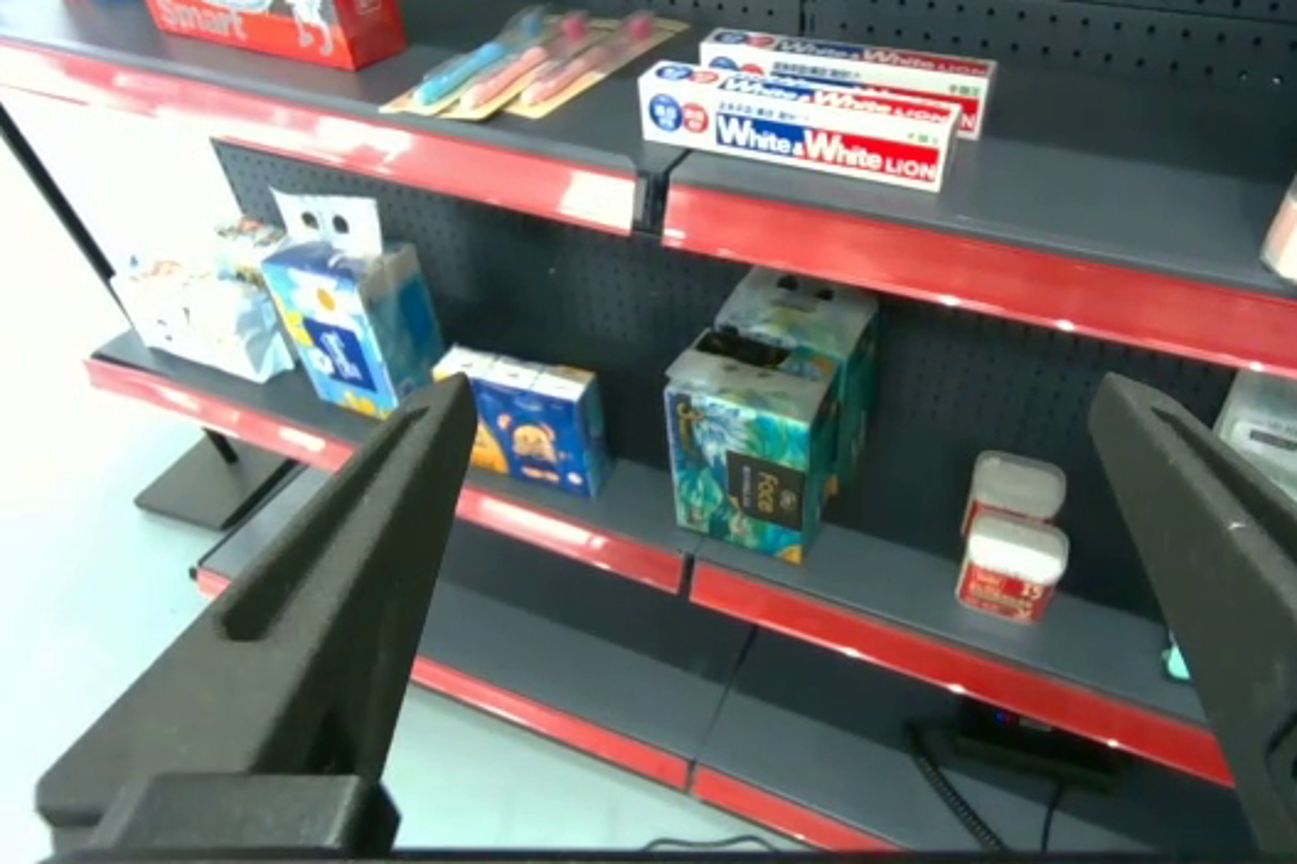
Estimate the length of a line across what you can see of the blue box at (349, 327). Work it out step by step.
Physical size ≈ 14.6 cm
Endpoints: (295, 344), (429, 303)
Apparent size = √((429 - 295)² + (344 - 303)²) = 140 px
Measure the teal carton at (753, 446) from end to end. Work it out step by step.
Physical size ≈ 14.4 cm
Endpoints: (668, 427), (829, 463)
Apparent size = √((829 - 668)² + (463 - 427)²) = 165 px
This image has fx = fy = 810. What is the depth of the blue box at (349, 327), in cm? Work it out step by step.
Distance = focal length · physical size / apparent size = 810 · 14.6 / 140 = 84.5 cm
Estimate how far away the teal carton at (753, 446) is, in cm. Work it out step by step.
Distance = focal length · physical size / apparent size = 810 · 14.4 / 165 = 70.7 cm
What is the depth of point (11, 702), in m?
1.071
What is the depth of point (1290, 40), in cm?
56.8
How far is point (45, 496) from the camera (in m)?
1.320
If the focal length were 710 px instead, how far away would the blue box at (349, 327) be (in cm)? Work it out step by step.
Distance = focal length · physical size / apparent size = 710 · 14.6 / 140 = 74.0 cm
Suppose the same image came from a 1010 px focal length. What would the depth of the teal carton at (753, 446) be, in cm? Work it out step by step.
Distance = focal length · physical size / apparent size = 1010 · 14.4 / 165 = 88.1 cm
